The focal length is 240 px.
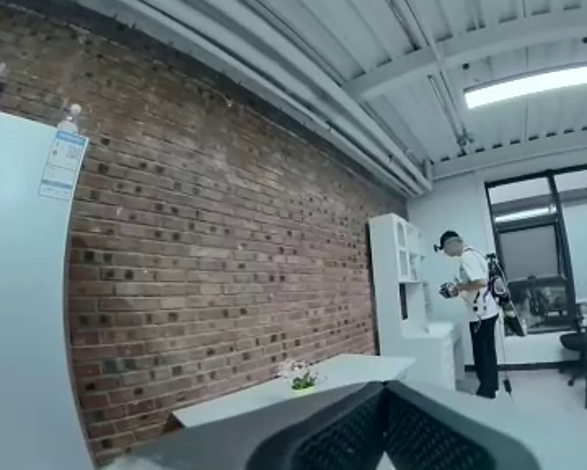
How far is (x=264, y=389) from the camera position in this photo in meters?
1.153

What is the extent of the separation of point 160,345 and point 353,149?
6.738 feet

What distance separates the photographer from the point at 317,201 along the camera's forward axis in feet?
6.260

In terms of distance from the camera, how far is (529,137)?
2.011 metres

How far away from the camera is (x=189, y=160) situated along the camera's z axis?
1277mm

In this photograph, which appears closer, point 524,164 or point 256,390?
point 256,390

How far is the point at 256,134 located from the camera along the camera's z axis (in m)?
1.614

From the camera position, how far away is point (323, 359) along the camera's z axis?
158.6 centimetres

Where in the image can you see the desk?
[278,395]

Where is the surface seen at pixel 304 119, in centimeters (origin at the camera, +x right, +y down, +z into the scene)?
(5.0, -93.3, 195.1)

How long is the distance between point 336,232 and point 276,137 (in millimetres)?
861

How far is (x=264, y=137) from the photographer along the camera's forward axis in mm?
1656

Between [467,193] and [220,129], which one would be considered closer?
[220,129]

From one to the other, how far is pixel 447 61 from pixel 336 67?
0.857 metres

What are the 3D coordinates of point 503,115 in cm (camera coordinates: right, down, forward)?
(207.3, -135.3, 182.0)

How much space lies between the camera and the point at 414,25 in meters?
1.260

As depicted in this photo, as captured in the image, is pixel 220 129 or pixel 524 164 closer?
pixel 220 129

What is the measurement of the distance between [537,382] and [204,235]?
311.3 cm
